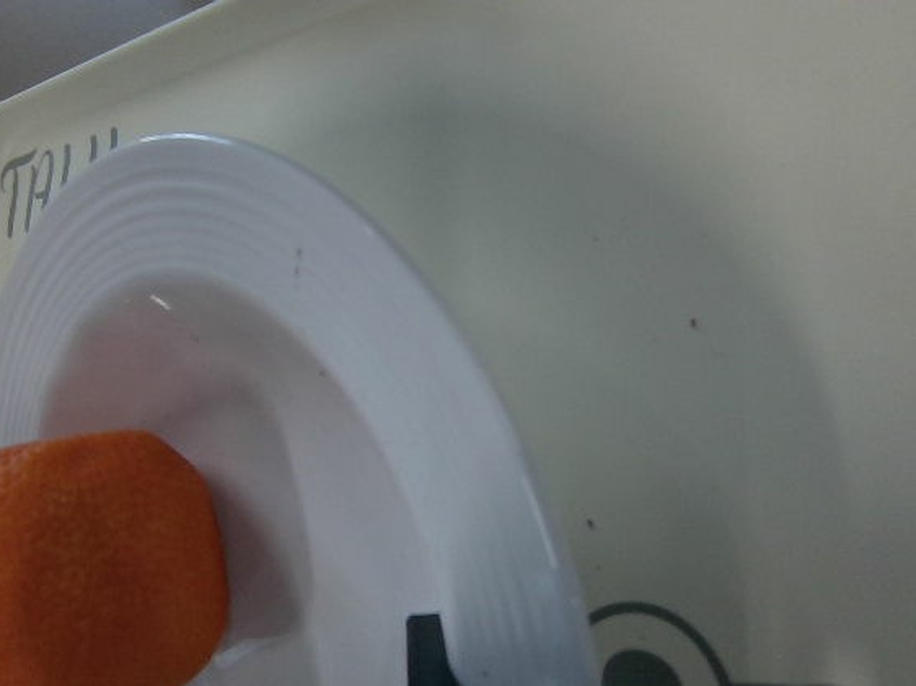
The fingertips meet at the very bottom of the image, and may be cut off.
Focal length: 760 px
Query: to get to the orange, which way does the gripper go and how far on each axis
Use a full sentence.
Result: For the tool tip to get to the orange, move it 3.3 in left, 0.8 in up and 0.3 in forward.
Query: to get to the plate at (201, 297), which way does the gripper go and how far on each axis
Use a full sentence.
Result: For the tool tip to get to the plate, move it 2.1 in left, 3.0 in up and 0.4 in forward.
